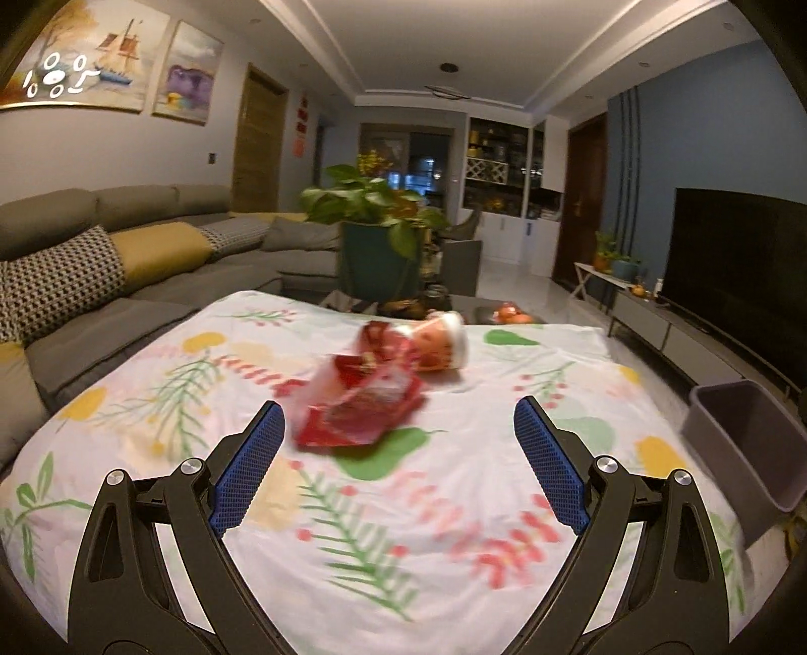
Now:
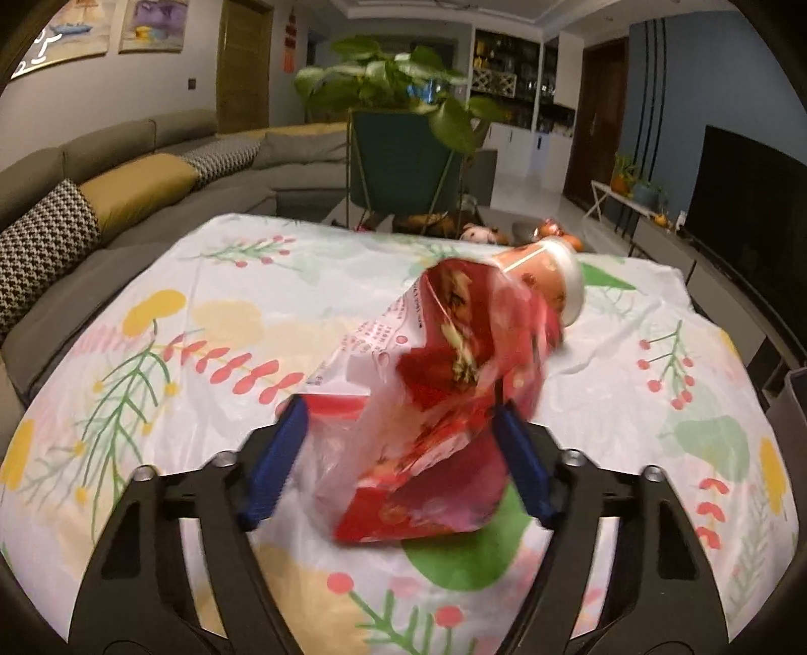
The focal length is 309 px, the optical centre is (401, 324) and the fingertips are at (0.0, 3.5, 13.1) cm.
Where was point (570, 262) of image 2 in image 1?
[457, 325]
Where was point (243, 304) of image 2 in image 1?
[262, 345]
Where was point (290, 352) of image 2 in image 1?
[289, 370]
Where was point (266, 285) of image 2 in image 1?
[276, 337]
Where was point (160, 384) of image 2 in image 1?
[213, 375]
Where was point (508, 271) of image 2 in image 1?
[412, 332]
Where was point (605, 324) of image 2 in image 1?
[500, 366]
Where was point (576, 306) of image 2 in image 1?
[461, 352]
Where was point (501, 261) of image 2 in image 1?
[411, 326]
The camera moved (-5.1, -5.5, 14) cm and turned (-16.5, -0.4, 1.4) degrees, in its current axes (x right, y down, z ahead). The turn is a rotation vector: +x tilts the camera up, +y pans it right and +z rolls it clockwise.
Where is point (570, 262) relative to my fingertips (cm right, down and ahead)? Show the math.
Match in image 1: (457, 325)
Lens distortion: too large to triangulate
Depth ≈ 18.6 cm
Right of the camera ≈ 11.7 cm
Down from the camera ≈ -4.3 cm
From the fingertips = (right, down, depth) - fingertips = (11.7, -4.3, 18.6) - (0.0, 3.5, 13.1) = (11.7, -7.8, 5.5) cm
Between the fingers? no
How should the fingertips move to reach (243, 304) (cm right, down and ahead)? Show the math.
Match in image 1: (262, 345)
Lens distortion: too large to triangulate
Depth ≈ 20.7 cm
Right of the camera ≈ -11.7 cm
Down from the camera ≈ -1.5 cm
From the fingertips = (right, down, depth) - fingertips = (-11.7, -1.5, 20.7) - (0.0, 3.5, 13.1) = (-11.7, -5.0, 7.6) cm
Between the fingers? no
